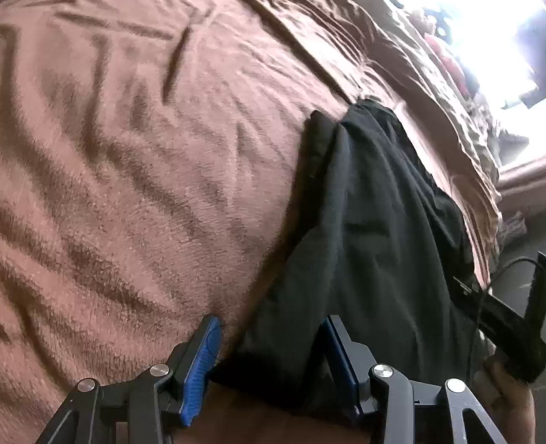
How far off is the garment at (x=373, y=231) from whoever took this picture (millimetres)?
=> 162
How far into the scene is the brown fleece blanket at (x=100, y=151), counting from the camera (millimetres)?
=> 102
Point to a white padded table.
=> no white padded table visible
